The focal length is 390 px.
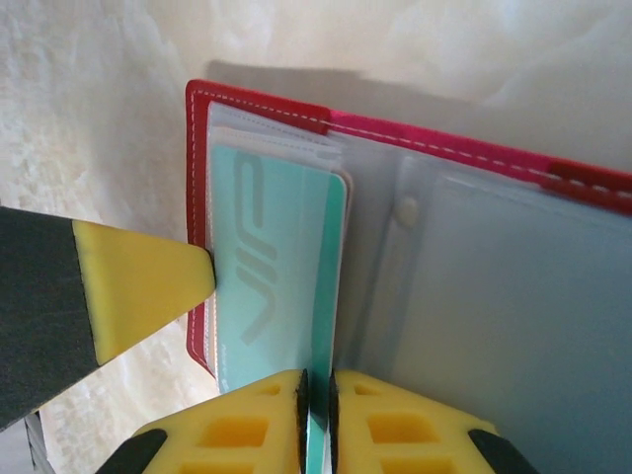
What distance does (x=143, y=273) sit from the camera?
101 millimetres

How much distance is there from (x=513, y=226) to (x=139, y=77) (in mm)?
146

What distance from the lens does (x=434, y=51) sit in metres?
0.075

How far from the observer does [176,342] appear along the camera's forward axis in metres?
0.171

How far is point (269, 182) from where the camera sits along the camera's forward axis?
0.097 meters

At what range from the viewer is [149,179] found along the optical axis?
0.525 feet

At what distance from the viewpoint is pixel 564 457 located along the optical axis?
0.071m

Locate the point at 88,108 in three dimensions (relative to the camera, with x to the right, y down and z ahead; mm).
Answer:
(-112, -65, 188)

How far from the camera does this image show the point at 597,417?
6.7 centimetres

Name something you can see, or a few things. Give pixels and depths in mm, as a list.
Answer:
- credit card (280, 257): 98 mm

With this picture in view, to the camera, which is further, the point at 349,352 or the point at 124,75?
the point at 124,75

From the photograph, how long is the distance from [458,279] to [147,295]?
0.077 meters

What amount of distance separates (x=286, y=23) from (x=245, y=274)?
67 millimetres

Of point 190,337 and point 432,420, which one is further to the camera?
point 190,337

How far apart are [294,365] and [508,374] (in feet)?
0.165

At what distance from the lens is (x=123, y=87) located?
16.1cm

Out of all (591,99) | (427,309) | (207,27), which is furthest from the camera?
(207,27)

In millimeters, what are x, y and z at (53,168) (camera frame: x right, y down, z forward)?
(-164, -46, 240)
